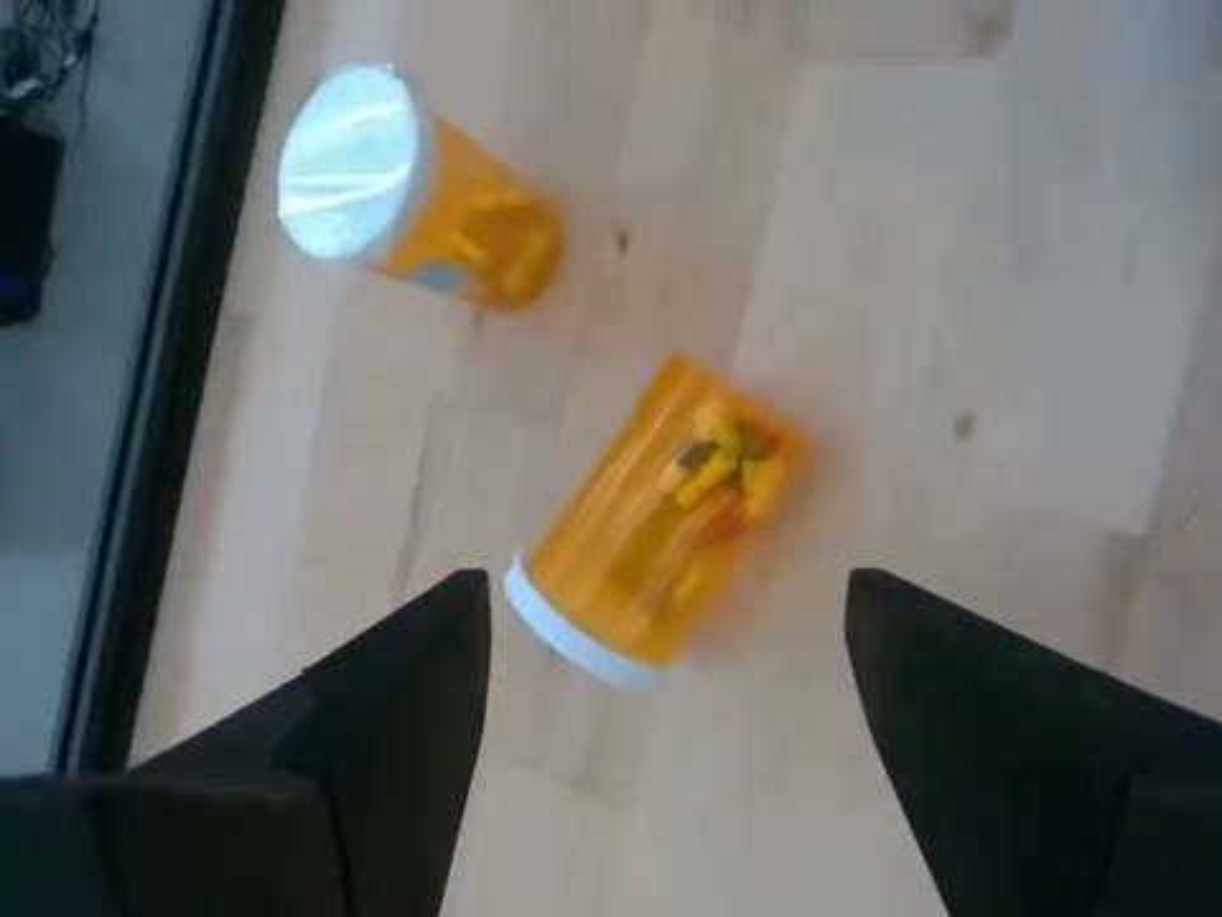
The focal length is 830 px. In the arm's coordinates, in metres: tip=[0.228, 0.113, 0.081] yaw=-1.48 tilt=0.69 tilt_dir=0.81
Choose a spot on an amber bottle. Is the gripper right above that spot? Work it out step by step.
Amber bottle: pixel (655, 520)
Going straight down, the gripper lands at: (833, 600)
Gap right in the picture ≈ -0.028 m
Gap up in the picture ≈ 0.018 m
Picture right, in the arm's axes = (cos(yaw), sin(yaw)) = (cos(-1.48), sin(-1.48)) = (0.091, -0.996)
Picture up, in the arm's axes = (-sin(yaw), cos(yaw)) = (0.996, 0.091)
Move = gap right × picture right + gap up × picture up = -0.028 × (0.091, -0.996) + 0.018 × (0.996, 0.091) = (0.015, 0.030) m
Goal = tip + move = (0.228, 0.113) + (0.015, 0.030) = (0.243, 0.143) m
Distance to move = √(0.015² + 0.030²) = 0.034 m
Lined up (within 0.02 m)? 0.034 ≥ 0.02, so no
